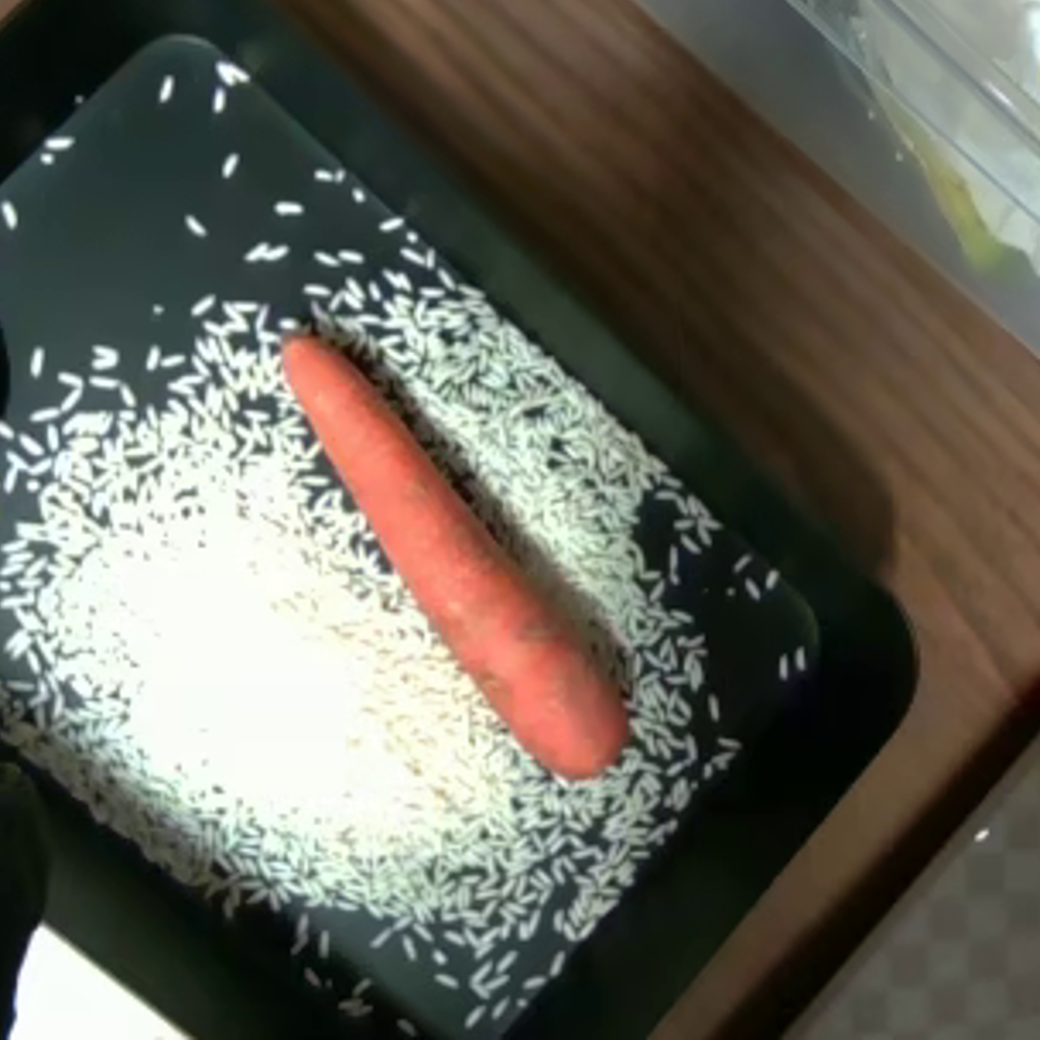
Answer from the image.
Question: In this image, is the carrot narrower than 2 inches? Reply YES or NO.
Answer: YES

